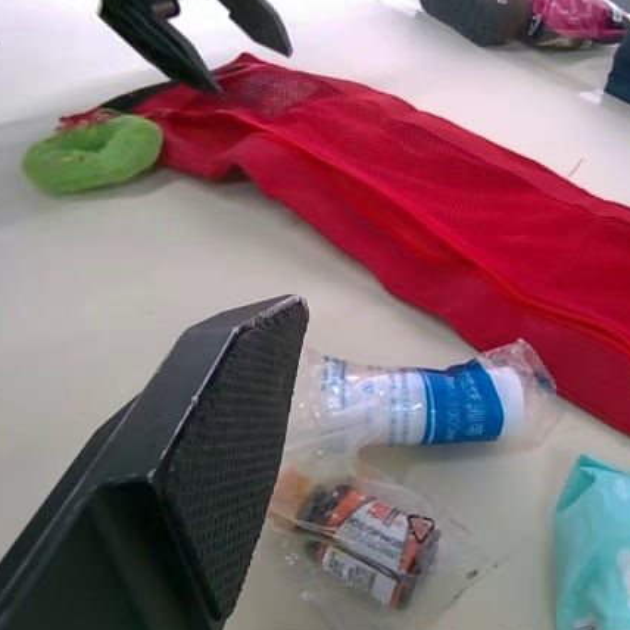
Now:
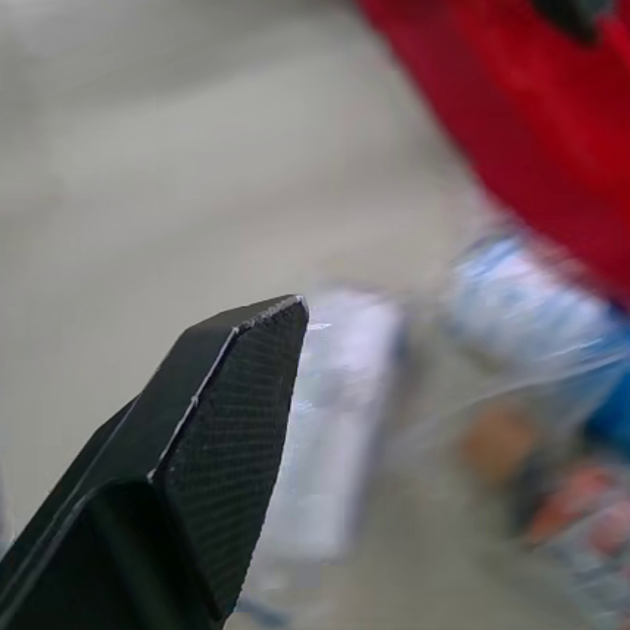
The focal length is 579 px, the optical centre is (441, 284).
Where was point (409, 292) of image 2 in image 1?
hidden
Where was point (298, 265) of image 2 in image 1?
hidden
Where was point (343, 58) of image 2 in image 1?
[156, 261]
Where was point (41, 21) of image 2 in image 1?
out of view
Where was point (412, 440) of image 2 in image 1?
hidden
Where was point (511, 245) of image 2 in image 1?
hidden
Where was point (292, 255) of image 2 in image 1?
hidden
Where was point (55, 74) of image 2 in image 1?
out of view
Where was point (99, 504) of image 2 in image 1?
on the gripper
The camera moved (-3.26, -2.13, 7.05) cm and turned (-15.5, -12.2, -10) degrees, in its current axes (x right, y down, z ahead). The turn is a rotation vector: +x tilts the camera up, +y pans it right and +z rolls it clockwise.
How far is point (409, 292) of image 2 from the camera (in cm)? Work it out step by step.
Match in image 1: hidden, so can't triangulate
Depth ≈ 17.7 cm
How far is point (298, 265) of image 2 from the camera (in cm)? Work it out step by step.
Match in image 1: hidden, so can't triangulate
Depth ≈ 18.0 cm
